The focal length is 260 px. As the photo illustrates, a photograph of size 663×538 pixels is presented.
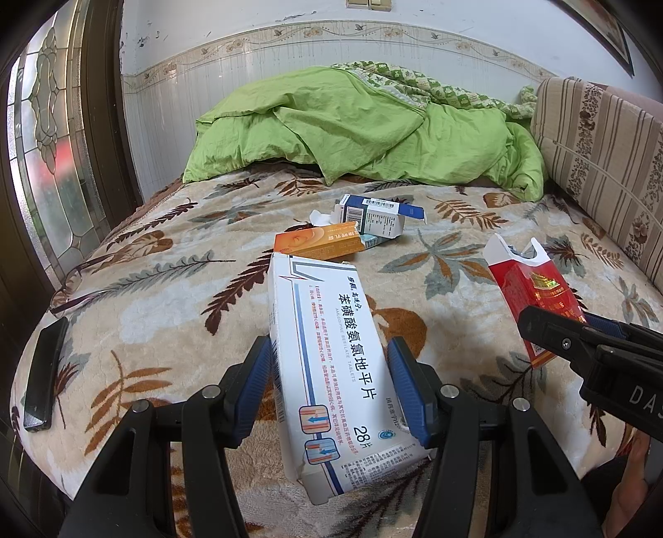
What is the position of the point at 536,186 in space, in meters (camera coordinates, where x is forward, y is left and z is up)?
(0.480, -0.546, 0.238)

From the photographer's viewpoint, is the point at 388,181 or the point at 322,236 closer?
the point at 322,236

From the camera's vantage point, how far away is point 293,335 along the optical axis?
110mm

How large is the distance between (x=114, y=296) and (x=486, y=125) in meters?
0.91

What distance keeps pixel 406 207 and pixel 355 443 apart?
29.3cm

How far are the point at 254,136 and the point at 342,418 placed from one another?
640mm

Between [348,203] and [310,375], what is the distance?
0.26 metres

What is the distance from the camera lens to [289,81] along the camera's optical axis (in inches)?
21.44

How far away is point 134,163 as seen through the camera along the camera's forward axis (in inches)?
29.89

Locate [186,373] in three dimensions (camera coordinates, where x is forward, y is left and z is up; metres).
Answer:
(0.167, 0.114, -0.077)

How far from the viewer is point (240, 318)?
223 millimetres

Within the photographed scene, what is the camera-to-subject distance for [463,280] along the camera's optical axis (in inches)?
10.51

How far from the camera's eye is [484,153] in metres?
0.54

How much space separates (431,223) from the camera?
390mm

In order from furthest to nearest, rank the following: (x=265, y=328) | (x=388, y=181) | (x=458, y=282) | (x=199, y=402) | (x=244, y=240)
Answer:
(x=388, y=181) → (x=244, y=240) → (x=458, y=282) → (x=265, y=328) → (x=199, y=402)

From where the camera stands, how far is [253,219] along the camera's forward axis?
0.38 metres

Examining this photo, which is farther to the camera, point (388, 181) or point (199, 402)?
point (388, 181)
